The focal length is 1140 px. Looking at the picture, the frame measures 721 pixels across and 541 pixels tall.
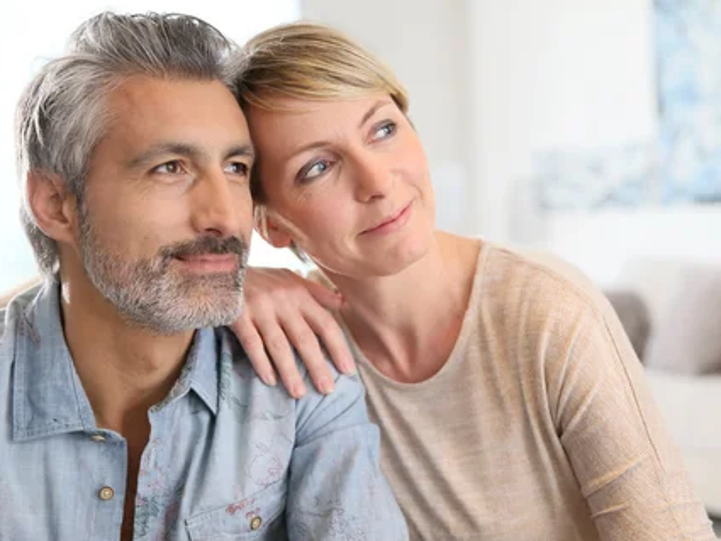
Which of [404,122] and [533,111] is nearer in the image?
[404,122]

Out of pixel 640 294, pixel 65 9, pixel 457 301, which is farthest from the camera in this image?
pixel 65 9

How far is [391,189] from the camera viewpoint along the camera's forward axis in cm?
171

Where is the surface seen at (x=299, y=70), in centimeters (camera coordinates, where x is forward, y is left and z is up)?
(168, 9, 29)

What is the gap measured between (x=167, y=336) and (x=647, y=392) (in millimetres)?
692

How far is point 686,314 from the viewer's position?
15.4ft

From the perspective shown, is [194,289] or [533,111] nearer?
[194,289]

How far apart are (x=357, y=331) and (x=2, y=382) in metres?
0.58

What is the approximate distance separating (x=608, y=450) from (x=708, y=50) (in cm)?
432

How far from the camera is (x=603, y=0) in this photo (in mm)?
6080

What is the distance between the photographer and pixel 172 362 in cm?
164

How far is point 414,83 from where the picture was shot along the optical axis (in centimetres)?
711

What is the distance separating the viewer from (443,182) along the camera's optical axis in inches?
226

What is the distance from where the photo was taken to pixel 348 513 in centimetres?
151

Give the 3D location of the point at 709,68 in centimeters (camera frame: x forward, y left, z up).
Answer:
(544, -168, 97)

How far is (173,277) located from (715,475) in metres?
3.16

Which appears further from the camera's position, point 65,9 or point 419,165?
point 65,9

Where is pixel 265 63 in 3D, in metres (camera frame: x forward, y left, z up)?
(1.71, 0.14, 0.31)

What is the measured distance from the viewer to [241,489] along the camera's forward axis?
157 cm

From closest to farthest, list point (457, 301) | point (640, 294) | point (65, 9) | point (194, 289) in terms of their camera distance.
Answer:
1. point (194, 289)
2. point (457, 301)
3. point (640, 294)
4. point (65, 9)

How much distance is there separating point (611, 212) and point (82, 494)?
493 centimetres

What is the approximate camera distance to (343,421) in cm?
164

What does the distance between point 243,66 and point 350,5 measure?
208 inches
